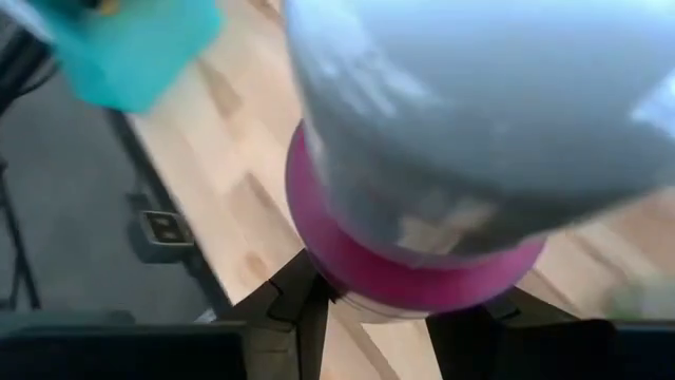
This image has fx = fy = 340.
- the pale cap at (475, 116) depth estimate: 1.4 in
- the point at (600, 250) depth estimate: 9.4 in
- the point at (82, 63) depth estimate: 17.7 in
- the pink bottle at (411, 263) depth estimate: 2.3 in
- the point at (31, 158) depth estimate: 77.8 in
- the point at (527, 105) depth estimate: 1.4 in
